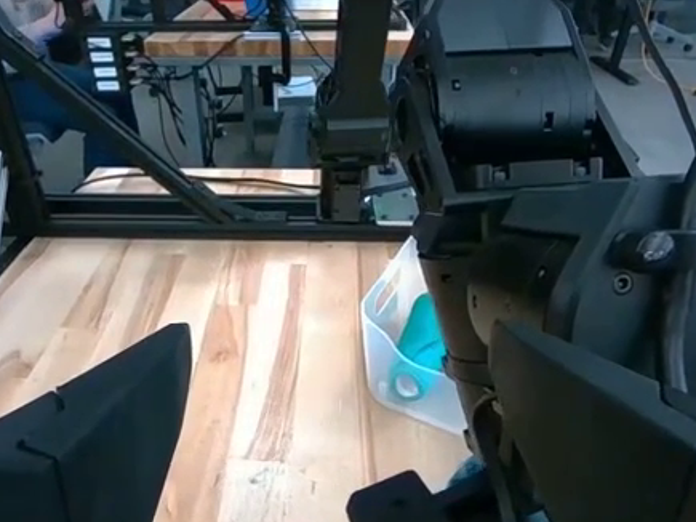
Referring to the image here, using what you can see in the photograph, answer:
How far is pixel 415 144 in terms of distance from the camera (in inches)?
8.96

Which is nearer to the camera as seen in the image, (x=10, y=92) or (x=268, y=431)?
(x=268, y=431)

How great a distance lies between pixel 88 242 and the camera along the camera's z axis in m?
0.563

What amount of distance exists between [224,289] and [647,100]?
405.6cm

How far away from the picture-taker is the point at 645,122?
11.074ft

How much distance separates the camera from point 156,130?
5.272 feet

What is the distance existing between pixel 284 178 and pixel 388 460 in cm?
43.3

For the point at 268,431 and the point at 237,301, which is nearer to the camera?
the point at 268,431

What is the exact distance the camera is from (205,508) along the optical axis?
0.321 meters

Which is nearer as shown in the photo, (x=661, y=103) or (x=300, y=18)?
(x=300, y=18)

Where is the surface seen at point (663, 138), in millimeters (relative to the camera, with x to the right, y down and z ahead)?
(1821, -711, 3151)

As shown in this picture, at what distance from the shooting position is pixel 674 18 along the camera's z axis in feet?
15.604

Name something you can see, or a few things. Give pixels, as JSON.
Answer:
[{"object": "clear container", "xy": [410, 349]}]

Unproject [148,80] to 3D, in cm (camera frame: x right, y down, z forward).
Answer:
(-60.5, -54.4, 152.0)

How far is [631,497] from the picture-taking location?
0.239 ft

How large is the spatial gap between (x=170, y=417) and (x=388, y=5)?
0.398 metres

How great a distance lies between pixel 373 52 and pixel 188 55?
117.3cm

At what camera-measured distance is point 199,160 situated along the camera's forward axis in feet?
5.353
